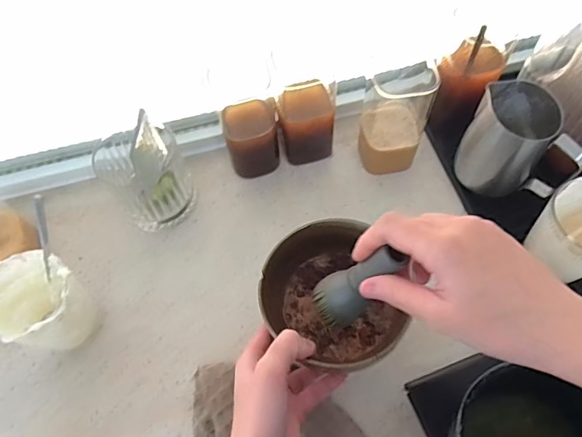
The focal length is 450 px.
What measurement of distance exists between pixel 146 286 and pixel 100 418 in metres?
0.133

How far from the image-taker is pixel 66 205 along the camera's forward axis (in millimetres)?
541

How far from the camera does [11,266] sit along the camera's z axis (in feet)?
1.318

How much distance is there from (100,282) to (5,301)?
0.099 m

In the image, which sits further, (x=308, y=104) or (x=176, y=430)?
(x=308, y=104)

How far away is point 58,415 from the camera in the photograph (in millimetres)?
428

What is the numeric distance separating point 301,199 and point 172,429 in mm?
271

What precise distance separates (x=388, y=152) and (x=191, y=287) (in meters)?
0.260

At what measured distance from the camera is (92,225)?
0.519 meters

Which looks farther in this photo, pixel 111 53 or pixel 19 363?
pixel 111 53

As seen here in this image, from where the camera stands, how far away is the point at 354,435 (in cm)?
39.8

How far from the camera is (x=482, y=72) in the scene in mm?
481

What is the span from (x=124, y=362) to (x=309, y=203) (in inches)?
10.11

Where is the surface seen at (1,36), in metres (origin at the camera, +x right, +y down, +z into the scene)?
(-0.982, -0.618, 1.534)

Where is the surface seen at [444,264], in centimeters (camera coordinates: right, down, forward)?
(8.6, 2.5, 25.3)

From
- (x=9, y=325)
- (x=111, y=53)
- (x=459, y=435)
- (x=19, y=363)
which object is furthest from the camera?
(x=111, y=53)

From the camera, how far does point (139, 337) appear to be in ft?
1.510

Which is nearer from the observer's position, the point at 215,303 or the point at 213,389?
the point at 213,389

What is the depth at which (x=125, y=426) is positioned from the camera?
0.421m

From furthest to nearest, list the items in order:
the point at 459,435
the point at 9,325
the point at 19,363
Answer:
1. the point at 19,363
2. the point at 9,325
3. the point at 459,435

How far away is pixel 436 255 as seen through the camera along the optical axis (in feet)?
0.838

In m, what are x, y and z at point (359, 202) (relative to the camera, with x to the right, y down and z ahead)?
(0.079, -0.018, 0.519)

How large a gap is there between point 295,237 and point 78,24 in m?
1.618
